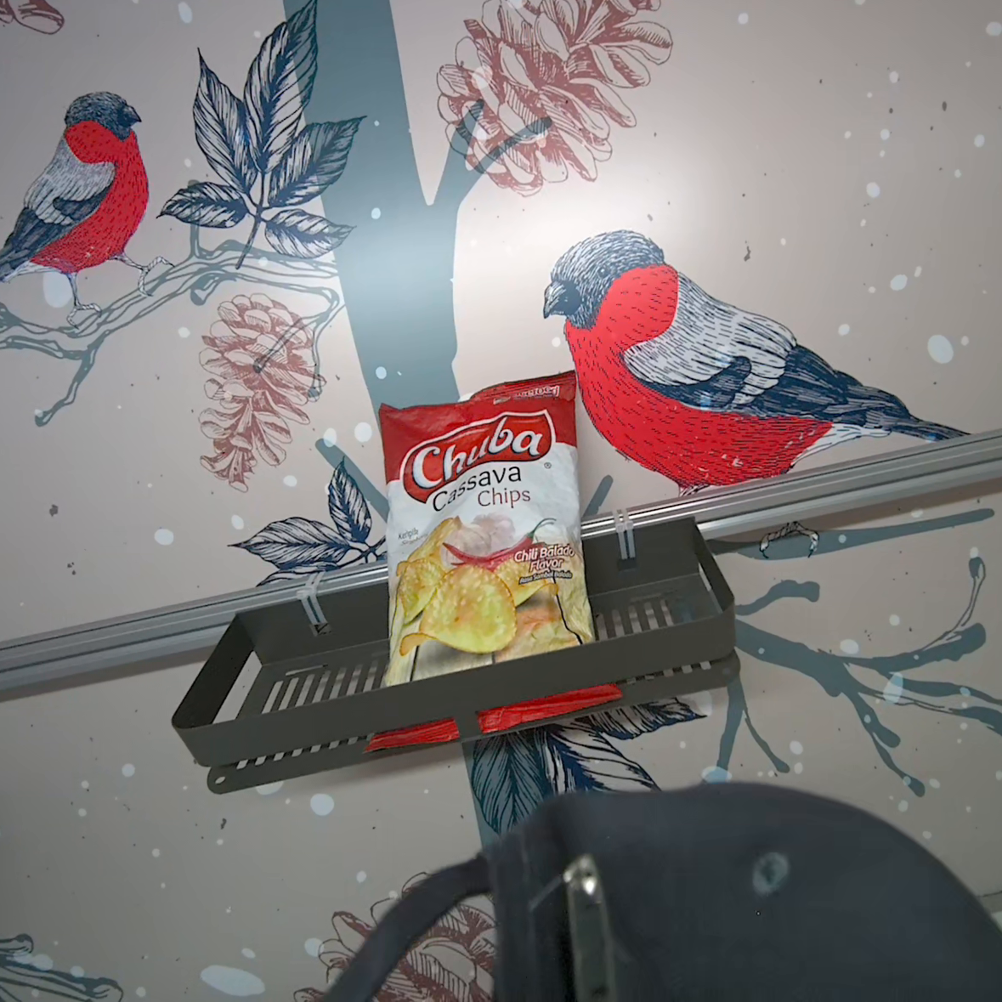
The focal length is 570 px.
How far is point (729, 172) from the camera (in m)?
0.517
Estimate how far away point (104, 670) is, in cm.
55.7
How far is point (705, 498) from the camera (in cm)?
50.9
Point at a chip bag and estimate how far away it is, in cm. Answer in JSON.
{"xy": [485, 561], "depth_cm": 43.1}
